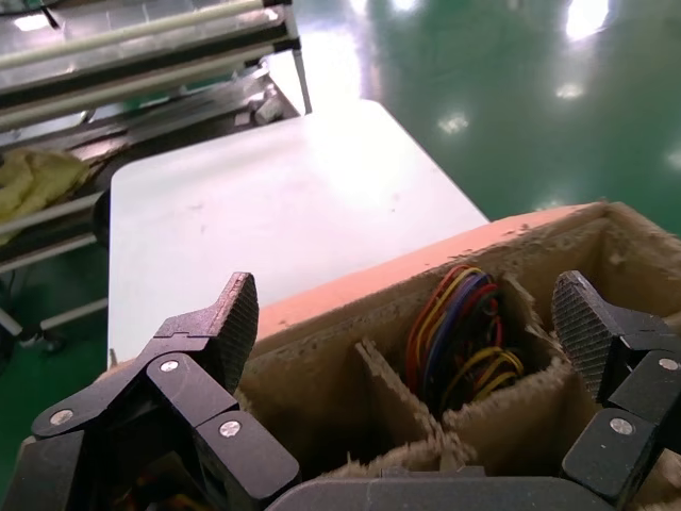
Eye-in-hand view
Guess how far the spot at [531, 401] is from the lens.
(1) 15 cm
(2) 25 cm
2
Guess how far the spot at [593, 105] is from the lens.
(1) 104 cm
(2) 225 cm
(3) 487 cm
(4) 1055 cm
2
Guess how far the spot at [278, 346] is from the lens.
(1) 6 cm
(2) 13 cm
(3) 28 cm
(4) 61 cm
3
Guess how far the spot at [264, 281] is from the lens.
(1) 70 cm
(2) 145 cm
1
